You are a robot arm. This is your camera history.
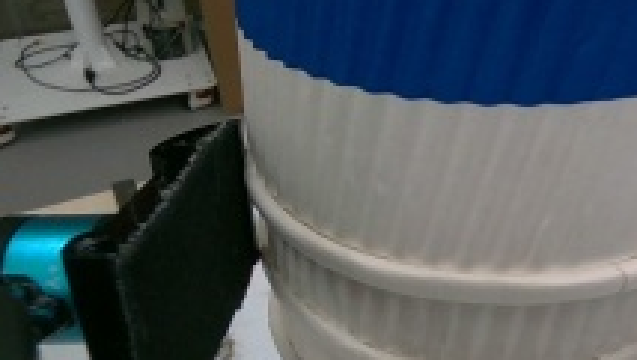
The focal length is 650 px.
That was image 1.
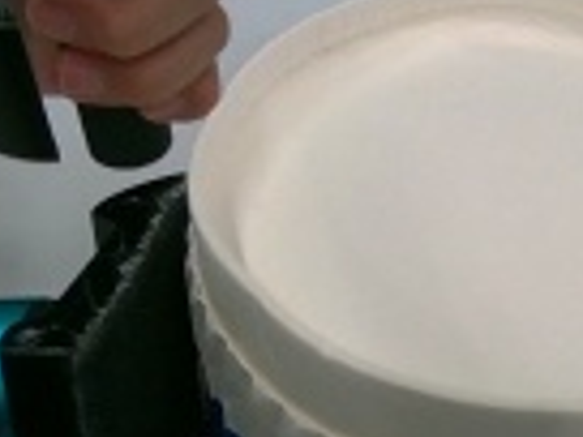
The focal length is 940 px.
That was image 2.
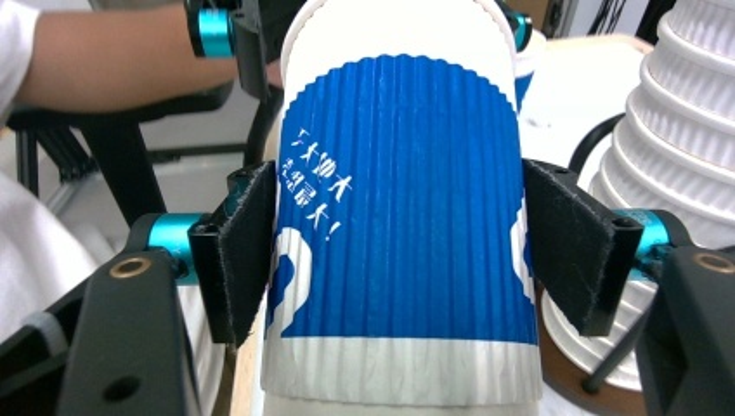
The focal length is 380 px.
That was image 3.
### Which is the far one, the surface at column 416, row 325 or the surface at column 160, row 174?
the surface at column 160, row 174

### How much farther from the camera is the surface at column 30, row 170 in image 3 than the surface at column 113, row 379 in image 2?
1168 millimetres

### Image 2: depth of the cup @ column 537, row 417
about 59 millimetres

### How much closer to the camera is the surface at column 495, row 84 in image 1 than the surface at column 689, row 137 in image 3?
56 millimetres

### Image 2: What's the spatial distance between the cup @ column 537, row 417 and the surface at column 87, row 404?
about 35 millimetres

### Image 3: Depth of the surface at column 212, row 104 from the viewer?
about 396 millimetres

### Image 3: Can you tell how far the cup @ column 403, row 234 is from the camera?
about 67 millimetres

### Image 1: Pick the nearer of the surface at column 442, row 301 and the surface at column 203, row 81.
the surface at column 442, row 301

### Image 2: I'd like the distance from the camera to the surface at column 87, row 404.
about 74 millimetres

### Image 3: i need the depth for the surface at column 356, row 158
about 74 millimetres

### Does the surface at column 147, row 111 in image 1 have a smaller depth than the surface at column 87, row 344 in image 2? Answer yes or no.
no

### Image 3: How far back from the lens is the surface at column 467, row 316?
about 64 millimetres

